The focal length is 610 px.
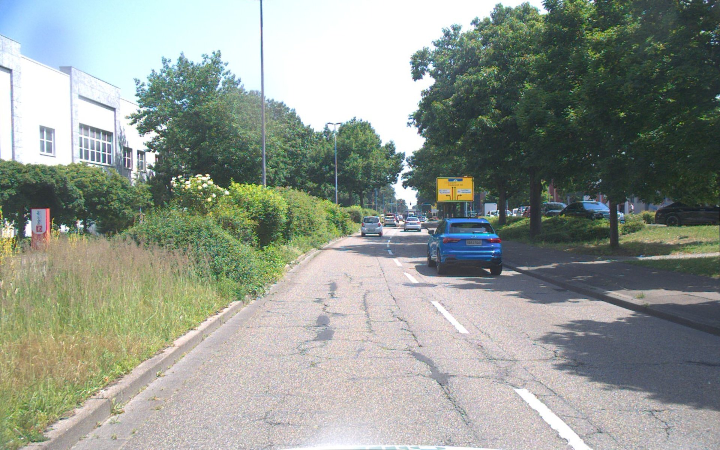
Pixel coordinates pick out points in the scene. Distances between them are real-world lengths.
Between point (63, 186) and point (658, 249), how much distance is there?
3107 centimetres

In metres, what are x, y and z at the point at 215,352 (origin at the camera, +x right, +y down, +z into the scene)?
(-1.69, 1.41, 6.83)

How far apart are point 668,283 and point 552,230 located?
65.5ft

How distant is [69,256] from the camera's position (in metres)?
7.67

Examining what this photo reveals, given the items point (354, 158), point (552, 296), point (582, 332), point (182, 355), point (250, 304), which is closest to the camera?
point (182, 355)

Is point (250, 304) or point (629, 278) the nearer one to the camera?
point (250, 304)

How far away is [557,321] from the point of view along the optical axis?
924cm

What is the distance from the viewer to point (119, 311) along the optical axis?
6.73 meters

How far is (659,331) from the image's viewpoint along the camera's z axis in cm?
850

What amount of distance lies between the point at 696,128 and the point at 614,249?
901 centimetres

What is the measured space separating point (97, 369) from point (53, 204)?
34.7 metres

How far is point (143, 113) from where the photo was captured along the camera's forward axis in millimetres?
55098

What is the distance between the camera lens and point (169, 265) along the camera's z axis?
881 cm

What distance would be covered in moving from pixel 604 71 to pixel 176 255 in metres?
12.4

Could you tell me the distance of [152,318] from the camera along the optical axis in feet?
22.4

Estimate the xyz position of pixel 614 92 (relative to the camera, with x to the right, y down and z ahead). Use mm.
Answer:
(6516, -3207, 15842)

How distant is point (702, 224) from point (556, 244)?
21.0 feet

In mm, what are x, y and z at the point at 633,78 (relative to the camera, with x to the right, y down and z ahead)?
(6318, -3210, 14275)

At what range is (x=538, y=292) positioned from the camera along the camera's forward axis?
1298 cm

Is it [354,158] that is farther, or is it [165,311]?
[354,158]

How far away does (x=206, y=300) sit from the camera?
859cm

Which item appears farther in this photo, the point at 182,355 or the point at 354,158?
the point at 354,158

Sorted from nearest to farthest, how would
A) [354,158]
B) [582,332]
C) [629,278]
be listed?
[582,332], [629,278], [354,158]
